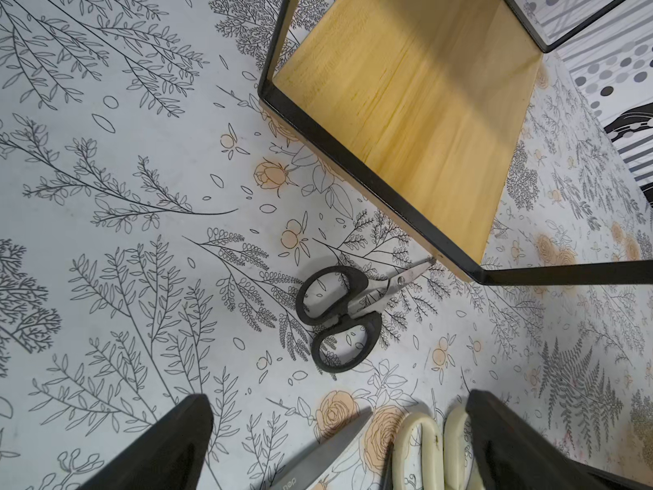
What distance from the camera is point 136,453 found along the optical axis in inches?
2.73

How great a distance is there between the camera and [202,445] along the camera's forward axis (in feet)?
0.308

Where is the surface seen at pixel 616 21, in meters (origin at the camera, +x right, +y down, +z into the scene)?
(0.343, -0.248, 0.322)

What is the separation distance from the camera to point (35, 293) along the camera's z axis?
12.0 cm

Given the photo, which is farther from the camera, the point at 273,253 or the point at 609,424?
the point at 609,424

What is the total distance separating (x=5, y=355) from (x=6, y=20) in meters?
0.136

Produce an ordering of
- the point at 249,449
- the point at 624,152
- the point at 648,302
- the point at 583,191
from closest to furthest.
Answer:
the point at 249,449 < the point at 583,191 < the point at 648,302 < the point at 624,152

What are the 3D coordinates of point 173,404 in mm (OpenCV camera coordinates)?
(-73, 71, 134)

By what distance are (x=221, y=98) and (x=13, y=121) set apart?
90 millimetres

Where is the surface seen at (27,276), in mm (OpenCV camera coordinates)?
(-125, 12, 119)

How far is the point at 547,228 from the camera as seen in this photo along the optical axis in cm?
28.8

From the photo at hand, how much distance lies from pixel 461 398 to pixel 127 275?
0.231 m

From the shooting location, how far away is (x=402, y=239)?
20.6 cm

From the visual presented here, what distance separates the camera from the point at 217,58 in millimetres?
165

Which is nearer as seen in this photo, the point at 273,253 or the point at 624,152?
the point at 273,253

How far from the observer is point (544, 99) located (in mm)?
320

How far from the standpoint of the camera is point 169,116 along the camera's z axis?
15.1cm

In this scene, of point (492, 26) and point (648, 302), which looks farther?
point (648, 302)

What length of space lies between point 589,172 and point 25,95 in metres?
0.513

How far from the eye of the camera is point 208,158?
156mm

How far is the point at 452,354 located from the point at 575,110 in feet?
1.169

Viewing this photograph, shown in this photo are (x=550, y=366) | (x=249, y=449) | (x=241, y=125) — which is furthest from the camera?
(x=550, y=366)

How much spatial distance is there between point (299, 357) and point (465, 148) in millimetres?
203
